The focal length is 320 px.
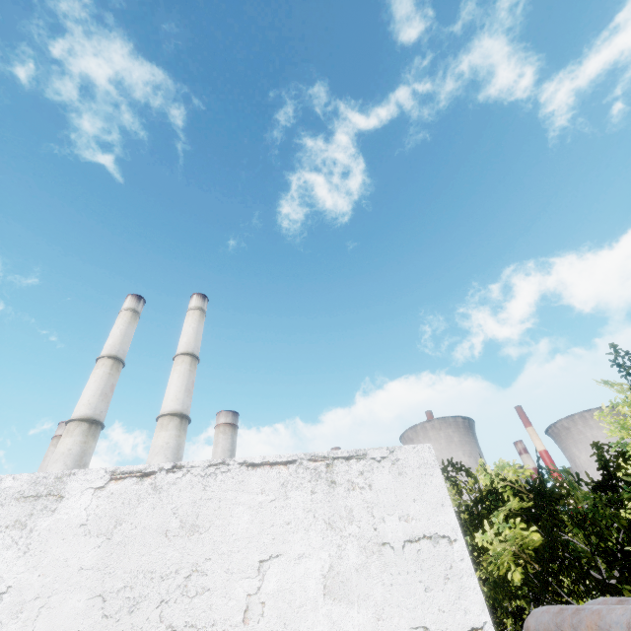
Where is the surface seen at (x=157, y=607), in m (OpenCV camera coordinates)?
(-2.34, 4.31, 4.66)

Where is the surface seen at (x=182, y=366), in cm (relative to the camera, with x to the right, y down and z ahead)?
(-1233, 472, 2934)

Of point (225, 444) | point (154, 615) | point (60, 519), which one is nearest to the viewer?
point (154, 615)

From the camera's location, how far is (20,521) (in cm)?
523

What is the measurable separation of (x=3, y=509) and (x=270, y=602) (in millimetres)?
4748

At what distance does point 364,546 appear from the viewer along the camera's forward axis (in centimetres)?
533

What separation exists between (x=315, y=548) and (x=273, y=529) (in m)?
0.77

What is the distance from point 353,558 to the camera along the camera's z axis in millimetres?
5211

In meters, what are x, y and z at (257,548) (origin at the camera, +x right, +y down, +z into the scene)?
(-0.95, 3.85, 5.21)

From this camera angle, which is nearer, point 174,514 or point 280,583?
point 280,583

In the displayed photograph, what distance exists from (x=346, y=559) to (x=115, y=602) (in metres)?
3.51

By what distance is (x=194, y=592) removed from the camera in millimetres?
4801

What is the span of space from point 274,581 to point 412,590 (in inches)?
86.1

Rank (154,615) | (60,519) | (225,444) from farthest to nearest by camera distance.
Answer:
(225,444), (60,519), (154,615)

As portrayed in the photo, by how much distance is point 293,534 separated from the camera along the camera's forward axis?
537 cm

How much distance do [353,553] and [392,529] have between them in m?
0.80

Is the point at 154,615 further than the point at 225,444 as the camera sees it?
No

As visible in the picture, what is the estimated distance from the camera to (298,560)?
5145mm

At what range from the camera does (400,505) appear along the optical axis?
19.0 feet

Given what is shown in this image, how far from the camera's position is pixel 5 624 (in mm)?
4434

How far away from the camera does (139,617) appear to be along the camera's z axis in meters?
4.57

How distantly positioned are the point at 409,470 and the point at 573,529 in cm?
1032

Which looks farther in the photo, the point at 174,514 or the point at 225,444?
the point at 225,444
